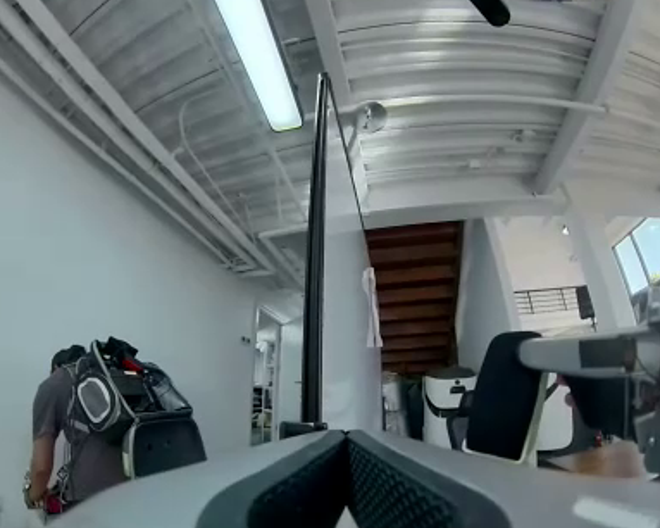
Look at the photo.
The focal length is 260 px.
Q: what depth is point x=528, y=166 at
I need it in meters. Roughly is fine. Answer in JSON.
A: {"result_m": 1.96}
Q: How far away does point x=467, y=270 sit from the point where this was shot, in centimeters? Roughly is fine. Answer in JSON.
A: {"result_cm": 270}
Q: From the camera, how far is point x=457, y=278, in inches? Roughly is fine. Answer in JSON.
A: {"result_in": 108}
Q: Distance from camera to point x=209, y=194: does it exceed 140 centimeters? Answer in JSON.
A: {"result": true}
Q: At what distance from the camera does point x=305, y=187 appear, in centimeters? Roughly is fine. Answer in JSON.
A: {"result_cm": 238}
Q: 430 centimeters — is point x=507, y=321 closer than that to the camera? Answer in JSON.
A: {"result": true}
